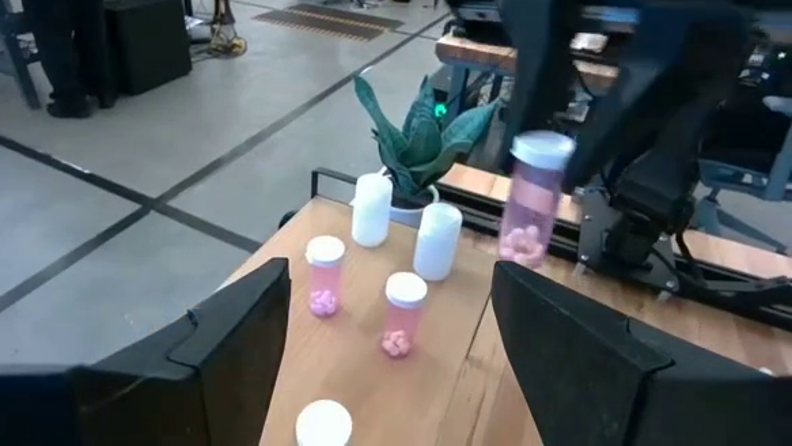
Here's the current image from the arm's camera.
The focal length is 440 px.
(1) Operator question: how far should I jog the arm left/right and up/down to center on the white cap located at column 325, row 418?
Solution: 27 mm to the left, 111 mm down
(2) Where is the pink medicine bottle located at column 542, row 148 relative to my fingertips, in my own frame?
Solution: 70 mm to the right, 13 mm up, 94 mm forward
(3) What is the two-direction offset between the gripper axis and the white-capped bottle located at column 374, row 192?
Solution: 1 mm to the right, 63 mm down
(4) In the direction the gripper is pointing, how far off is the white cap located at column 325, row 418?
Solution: 65 mm
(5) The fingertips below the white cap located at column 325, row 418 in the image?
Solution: no
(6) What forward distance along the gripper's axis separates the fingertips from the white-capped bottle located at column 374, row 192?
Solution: 262 mm
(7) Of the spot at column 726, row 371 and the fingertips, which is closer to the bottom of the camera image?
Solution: the spot at column 726, row 371
